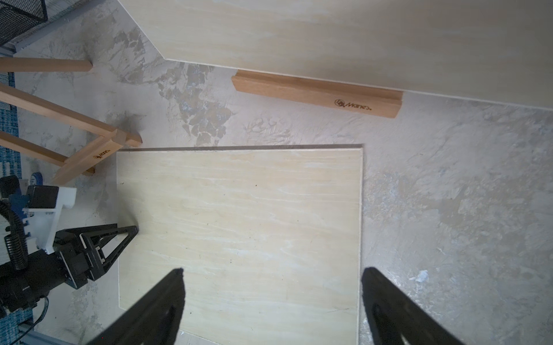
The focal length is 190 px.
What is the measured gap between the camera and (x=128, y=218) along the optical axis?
0.394 metres

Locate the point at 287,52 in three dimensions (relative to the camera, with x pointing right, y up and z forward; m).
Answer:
(0.014, 0.115, 0.201)

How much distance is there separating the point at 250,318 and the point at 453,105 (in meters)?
0.382

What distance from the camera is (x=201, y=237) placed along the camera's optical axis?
33.0 centimetres

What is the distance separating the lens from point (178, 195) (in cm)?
34.9

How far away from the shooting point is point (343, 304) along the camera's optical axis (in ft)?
0.856

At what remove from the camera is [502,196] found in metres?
0.207

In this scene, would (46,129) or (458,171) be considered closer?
(458,171)

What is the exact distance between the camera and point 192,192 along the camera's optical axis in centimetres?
33.6

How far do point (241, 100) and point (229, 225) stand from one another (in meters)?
0.186

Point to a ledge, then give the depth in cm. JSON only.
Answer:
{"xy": [317, 94], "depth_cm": 21.2}

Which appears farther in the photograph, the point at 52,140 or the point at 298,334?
the point at 52,140

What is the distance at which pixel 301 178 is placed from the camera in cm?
27.4

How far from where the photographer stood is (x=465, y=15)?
0.126 m

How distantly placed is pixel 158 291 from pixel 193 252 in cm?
28.9

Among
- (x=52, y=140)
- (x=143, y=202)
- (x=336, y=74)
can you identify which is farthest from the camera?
(x=52, y=140)

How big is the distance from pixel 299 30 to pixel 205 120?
8.28 inches

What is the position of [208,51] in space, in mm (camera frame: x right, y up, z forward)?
(-81, 140, 243)
